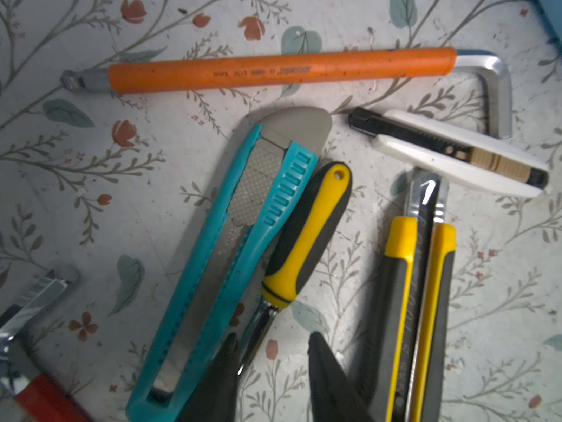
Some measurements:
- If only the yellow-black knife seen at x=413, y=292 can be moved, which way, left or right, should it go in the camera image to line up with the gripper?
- left
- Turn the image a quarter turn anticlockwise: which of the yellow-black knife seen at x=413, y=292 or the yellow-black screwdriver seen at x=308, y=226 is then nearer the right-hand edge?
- the yellow-black knife
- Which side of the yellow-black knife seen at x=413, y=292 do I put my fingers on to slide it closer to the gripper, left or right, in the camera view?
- right
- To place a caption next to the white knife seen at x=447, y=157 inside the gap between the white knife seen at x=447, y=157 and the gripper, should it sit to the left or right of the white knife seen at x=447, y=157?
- left
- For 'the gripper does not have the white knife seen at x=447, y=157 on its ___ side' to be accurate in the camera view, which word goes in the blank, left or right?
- left
